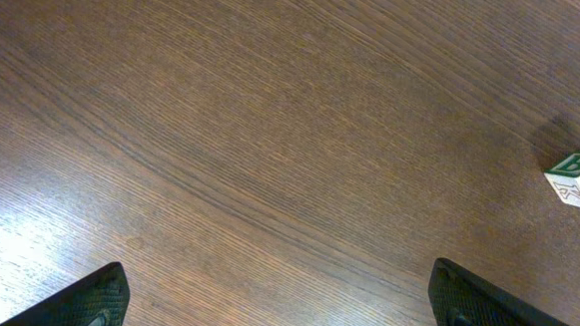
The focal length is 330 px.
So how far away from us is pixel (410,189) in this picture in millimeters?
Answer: 260
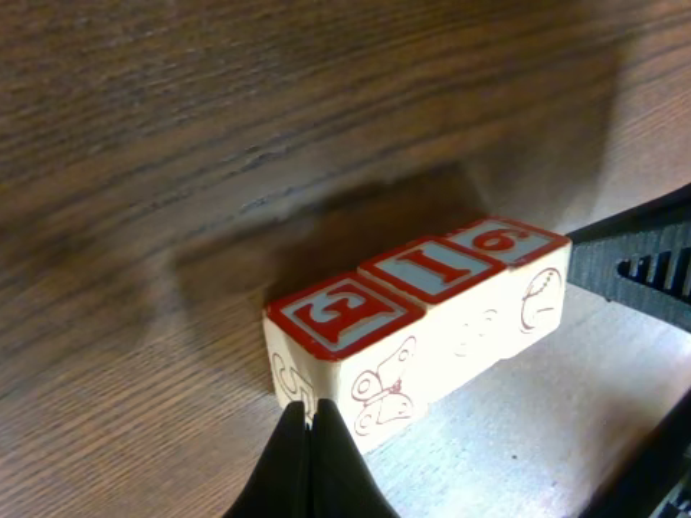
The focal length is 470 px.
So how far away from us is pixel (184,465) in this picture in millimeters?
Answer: 119
